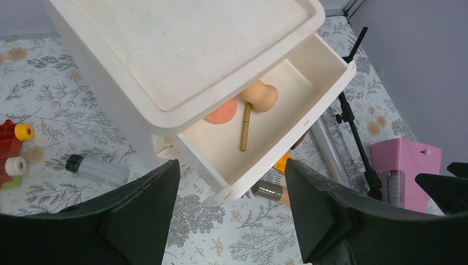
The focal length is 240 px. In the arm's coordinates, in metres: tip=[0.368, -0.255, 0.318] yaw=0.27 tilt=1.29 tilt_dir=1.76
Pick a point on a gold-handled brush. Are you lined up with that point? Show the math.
Gold-handled brush: pixel (245, 128)
Where the gripper would land if lowered vertically: (187, 210)
Offset right in the picture ≈ 0.052 m
Offset up in the picture ≈ 0.089 m
Picture right, in the arm's axes = (cos(yaw), sin(yaw)) = (cos(0.27), sin(0.27)) = (0.964, 0.267)
Picture up, in the arm's axes = (-sin(yaw), cos(yaw)) = (-0.267, 0.964)
Move = offset right × picture right + offset up × picture up = 0.052 × (0.964, 0.267) + 0.089 × (-0.267, 0.964) = (0.026, 0.100) m
Goal = tip + move = (0.368, -0.255) + (0.026, 0.100) = (0.394, -0.155) m
Length of the move = √(0.026² + 0.100²) = 0.103 m
Lined up (within 0.02 m)? 0.103 ≥ 0.02, so no
